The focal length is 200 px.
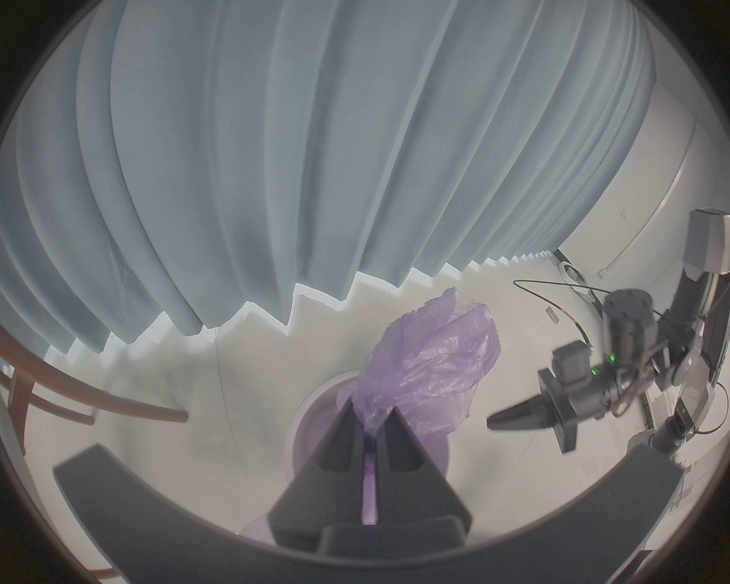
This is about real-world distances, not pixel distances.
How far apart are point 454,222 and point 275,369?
0.645m

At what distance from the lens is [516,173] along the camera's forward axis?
0.467 m

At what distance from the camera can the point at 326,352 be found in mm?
499

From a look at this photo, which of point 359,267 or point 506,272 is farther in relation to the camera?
point 506,272

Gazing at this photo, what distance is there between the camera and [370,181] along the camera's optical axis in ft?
1.039

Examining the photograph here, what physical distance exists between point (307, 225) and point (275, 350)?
1.041 feet

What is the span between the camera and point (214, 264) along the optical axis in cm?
33.3

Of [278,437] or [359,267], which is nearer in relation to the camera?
[278,437]

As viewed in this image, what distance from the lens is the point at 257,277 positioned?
1.289ft

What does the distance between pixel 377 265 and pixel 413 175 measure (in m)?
0.294

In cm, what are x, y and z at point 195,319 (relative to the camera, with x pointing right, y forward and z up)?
(-39.1, 36.6, -6.3)

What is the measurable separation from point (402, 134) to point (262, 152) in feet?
0.689

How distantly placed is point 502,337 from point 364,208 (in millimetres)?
756

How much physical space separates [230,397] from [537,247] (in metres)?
2.011

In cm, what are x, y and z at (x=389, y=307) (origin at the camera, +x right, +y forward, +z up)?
(8.0, 63.6, -5.2)

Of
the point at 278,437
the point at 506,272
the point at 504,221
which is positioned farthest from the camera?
the point at 506,272

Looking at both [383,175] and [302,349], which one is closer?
[383,175]

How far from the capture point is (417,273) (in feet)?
2.528

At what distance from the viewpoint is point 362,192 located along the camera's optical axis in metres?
0.336

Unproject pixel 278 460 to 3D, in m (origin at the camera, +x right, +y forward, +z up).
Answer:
(-0.184, 0.317, -0.360)

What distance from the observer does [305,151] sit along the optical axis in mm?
290

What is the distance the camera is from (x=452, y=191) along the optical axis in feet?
1.305

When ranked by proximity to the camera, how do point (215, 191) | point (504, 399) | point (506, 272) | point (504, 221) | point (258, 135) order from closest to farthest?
point (258, 135) < point (215, 191) < point (504, 399) < point (504, 221) < point (506, 272)
